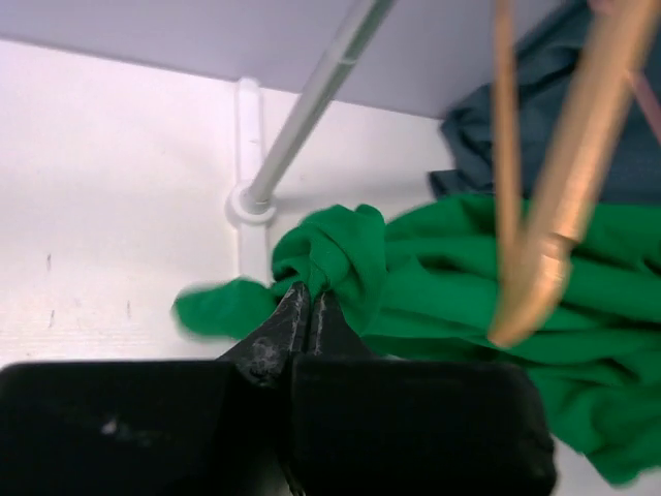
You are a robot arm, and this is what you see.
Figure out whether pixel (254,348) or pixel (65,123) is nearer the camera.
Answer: pixel (254,348)
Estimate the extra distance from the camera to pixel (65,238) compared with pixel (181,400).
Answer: 363 millimeters
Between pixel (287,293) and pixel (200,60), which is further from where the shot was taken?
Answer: pixel (200,60)
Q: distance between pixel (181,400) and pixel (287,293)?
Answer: 99 millimeters
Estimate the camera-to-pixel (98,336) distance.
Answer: 378 millimeters
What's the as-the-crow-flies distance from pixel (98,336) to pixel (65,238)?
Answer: 105 millimeters
